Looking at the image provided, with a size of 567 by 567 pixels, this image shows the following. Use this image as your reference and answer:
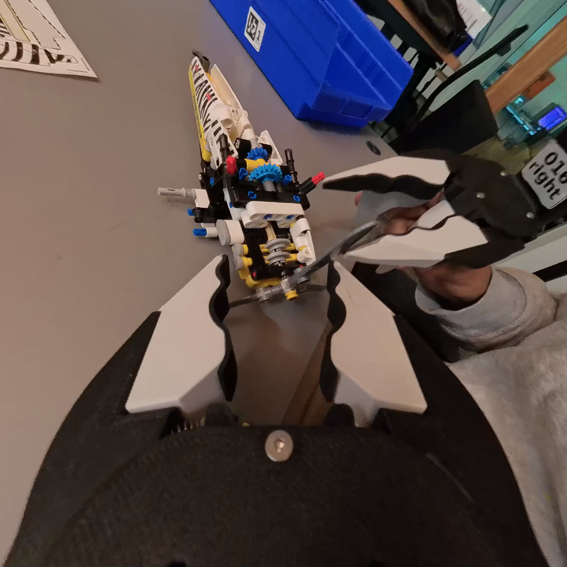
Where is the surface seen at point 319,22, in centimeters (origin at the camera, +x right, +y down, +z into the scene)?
(3.9, -28.5, 26.0)

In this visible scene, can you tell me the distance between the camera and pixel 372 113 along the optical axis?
38.9 centimetres

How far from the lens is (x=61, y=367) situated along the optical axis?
107 millimetres

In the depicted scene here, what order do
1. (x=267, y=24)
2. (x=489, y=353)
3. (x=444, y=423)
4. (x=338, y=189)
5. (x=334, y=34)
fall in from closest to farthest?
(x=444, y=423), (x=338, y=189), (x=489, y=353), (x=334, y=34), (x=267, y=24)

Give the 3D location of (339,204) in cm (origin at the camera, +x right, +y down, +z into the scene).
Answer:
(6.8, -9.6, 28.8)

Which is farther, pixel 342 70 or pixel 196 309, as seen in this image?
pixel 342 70

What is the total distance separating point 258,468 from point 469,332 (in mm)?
270

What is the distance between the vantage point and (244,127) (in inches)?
6.63

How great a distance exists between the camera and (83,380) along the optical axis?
10.9cm

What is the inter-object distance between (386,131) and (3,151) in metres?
3.244

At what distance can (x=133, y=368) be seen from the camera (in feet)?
0.231

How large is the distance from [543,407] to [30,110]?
1.254ft

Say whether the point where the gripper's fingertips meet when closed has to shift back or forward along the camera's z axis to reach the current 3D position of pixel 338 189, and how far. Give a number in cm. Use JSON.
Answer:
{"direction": "forward", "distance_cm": 2.3}

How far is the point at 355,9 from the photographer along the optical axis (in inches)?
15.69

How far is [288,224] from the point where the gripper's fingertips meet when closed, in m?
0.024

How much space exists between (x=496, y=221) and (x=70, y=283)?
10.56 inches

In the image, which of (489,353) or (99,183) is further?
(489,353)

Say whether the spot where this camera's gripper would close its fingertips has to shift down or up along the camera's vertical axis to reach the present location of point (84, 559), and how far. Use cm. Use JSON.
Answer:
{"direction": "down", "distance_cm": 5.7}

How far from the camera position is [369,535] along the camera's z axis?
0.039 meters

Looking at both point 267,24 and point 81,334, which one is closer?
point 81,334

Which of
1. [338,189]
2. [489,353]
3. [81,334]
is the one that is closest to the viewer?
[81,334]

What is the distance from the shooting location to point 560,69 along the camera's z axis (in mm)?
3856

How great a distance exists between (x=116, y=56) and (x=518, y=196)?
0.361 metres

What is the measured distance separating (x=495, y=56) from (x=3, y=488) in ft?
16.130

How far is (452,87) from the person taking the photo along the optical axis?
3067mm

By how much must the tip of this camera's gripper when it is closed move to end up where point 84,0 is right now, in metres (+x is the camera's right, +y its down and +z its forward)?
(-0.191, -0.258, 0.076)

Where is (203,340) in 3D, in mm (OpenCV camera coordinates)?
(-27, 19, 79)
